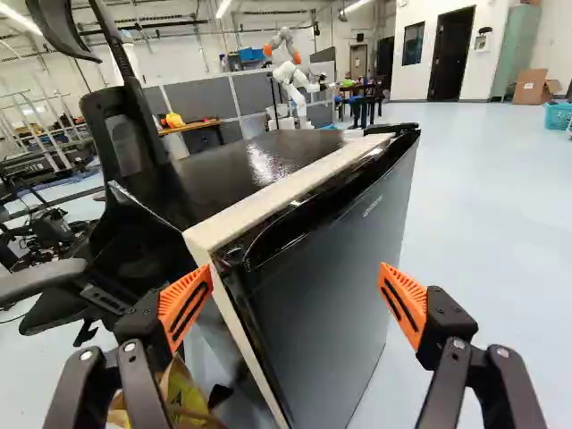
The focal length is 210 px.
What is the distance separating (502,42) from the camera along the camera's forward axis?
176.24 inches

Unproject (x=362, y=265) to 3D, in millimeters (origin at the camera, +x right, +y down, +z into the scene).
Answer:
(112, 70, 356)

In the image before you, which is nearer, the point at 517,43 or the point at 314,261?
the point at 314,261

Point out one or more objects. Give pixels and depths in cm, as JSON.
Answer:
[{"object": "pale strip", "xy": [286, 188], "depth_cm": 24.6}, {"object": "office chair", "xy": [124, 147], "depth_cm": 55.3}]

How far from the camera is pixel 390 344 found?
0.834 m

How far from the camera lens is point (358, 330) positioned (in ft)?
1.464

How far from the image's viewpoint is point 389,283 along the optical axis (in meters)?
0.159

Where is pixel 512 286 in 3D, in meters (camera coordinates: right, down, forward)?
(1.026, 0.294, 0.978)

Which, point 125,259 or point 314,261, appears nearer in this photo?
point 314,261

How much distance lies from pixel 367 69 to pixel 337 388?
8.913 meters

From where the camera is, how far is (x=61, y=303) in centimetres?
56.8

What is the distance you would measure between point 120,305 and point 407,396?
0.918 meters

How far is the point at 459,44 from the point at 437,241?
6.877 metres

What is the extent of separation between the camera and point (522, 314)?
2.823ft

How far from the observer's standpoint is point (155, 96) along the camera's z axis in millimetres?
2475

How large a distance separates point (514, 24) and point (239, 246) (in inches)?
297.46

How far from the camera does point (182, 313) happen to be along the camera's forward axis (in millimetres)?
137

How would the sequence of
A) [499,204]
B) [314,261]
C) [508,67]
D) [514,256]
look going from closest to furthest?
[314,261] → [514,256] → [499,204] → [508,67]
